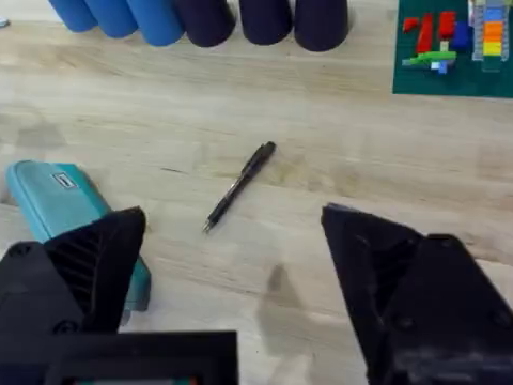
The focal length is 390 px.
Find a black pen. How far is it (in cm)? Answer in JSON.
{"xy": [261, 156], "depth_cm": 49.4}
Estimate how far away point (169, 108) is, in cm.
55.8
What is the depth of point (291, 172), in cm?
48.9
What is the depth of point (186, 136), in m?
0.538
